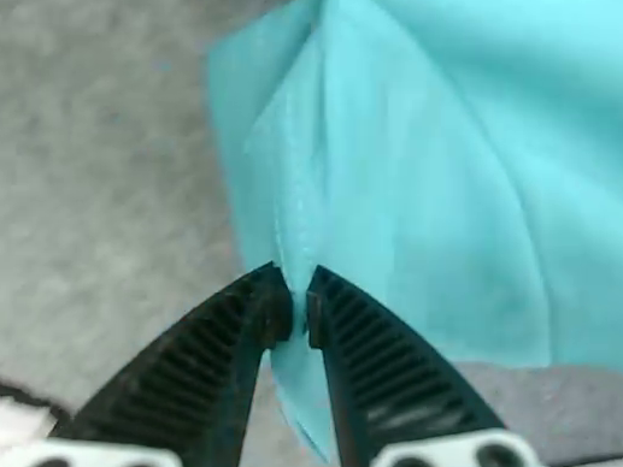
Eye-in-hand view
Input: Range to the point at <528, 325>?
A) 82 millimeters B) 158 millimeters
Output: B
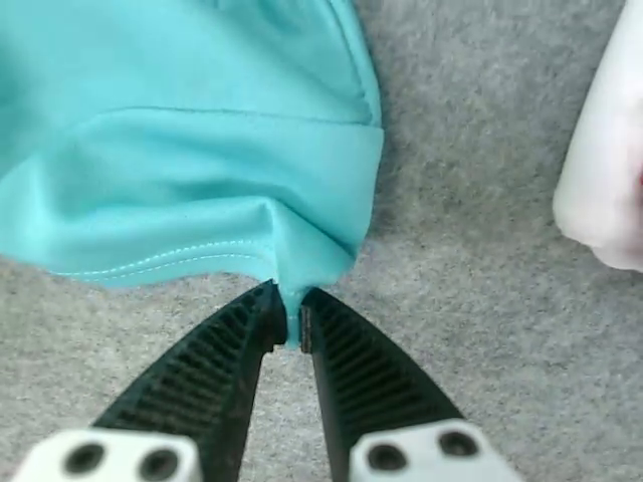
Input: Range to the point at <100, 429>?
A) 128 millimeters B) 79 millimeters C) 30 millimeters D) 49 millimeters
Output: B
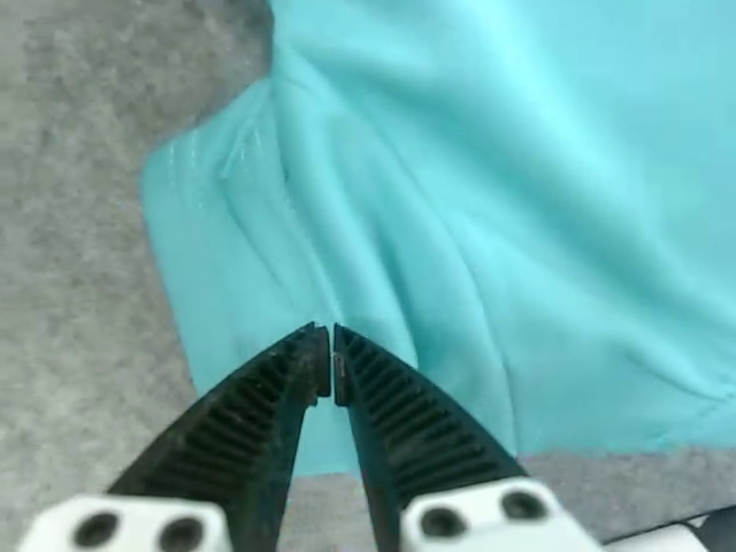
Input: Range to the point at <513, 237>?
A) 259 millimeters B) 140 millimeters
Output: B
